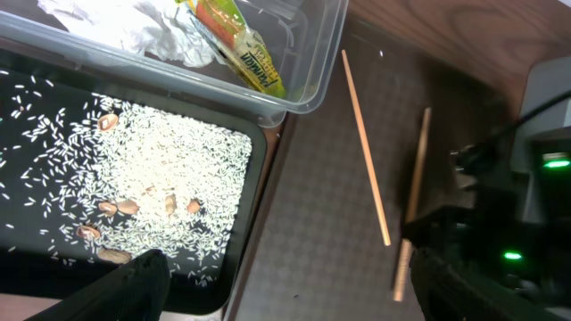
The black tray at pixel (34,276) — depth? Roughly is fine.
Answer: about 257 mm
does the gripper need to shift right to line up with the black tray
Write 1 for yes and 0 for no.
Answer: 0
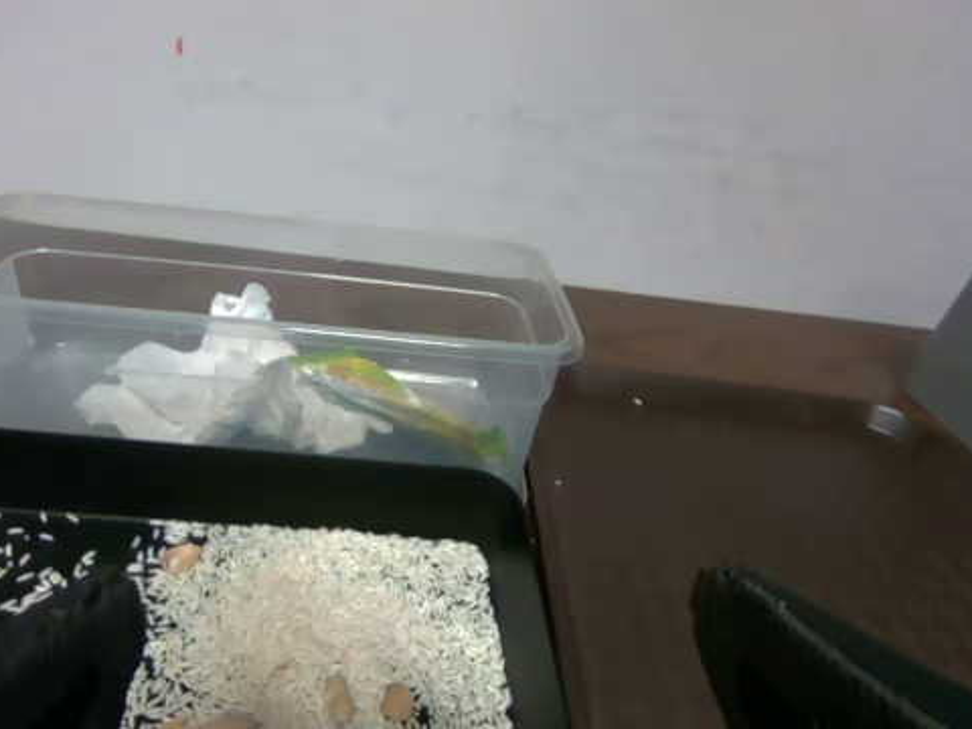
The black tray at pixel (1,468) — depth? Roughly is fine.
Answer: about 298 mm
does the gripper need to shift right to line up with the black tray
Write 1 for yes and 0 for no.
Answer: 0
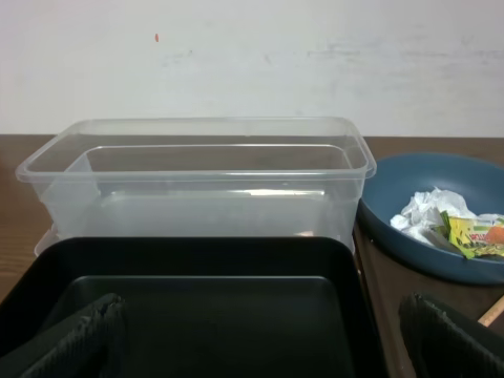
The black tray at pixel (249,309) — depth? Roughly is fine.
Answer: about 290 mm
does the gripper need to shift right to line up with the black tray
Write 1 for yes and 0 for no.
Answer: 0
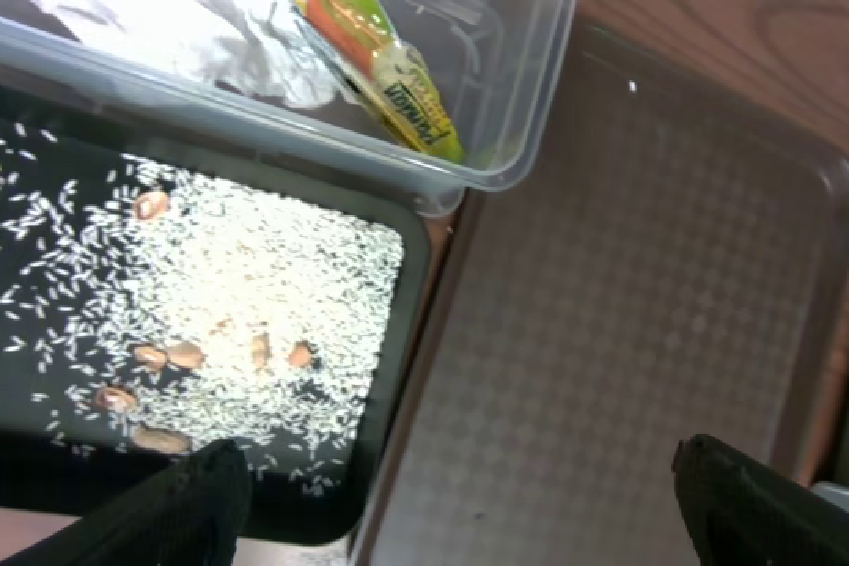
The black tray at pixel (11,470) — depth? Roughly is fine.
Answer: about 259 mm
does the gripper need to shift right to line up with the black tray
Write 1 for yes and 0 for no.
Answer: 0
